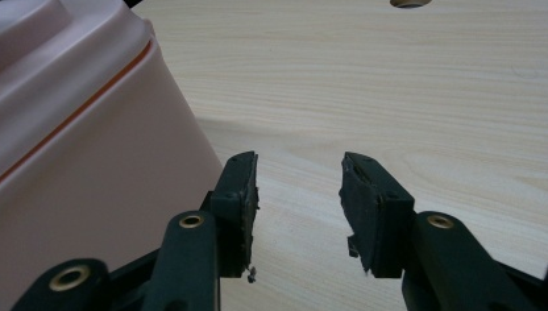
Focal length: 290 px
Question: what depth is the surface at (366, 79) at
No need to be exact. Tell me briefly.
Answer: 0.28 m from the camera.

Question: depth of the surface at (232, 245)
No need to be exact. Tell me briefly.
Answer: About 0.08 m from the camera.

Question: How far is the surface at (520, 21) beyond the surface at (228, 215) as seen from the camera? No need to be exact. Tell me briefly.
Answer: About 0.21 m.

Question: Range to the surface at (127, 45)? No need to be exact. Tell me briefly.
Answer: Looks like 0.12 m.

